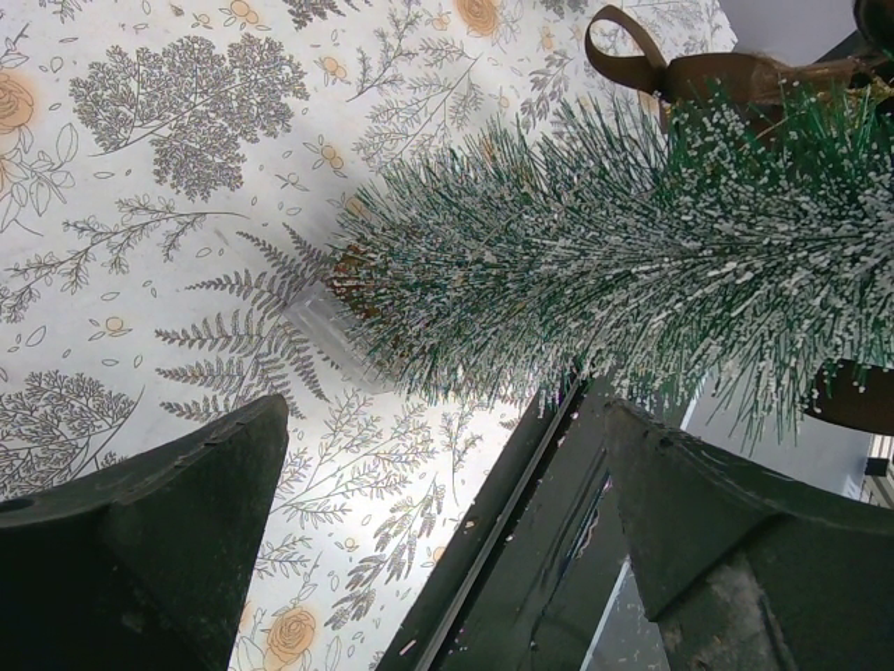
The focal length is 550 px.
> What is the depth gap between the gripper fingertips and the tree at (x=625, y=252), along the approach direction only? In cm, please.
5.3
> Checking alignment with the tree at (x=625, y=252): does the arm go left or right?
right
